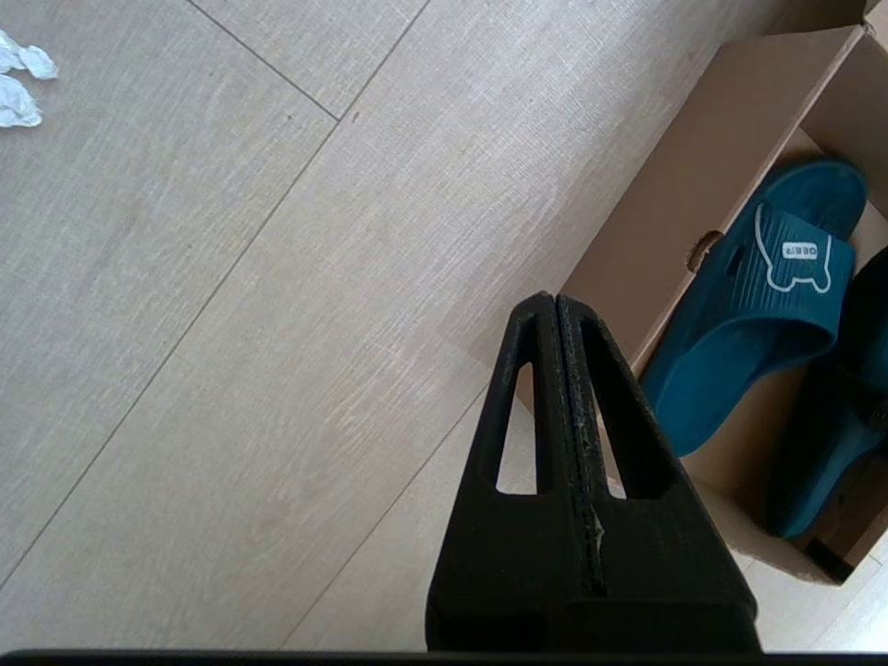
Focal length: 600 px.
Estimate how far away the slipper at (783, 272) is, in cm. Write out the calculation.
True size ≈ 26.2 cm
Endpoints: (686, 453), (843, 163)
Size in the image = √((843 − 686)² + (453 − 163)²) = 330 px
Distance = focal length × true size ÷ size in the image = 600 × 26.2 ÷ 330 = 47.6 cm
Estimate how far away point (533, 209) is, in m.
0.417
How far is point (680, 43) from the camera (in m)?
0.410
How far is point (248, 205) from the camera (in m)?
0.356
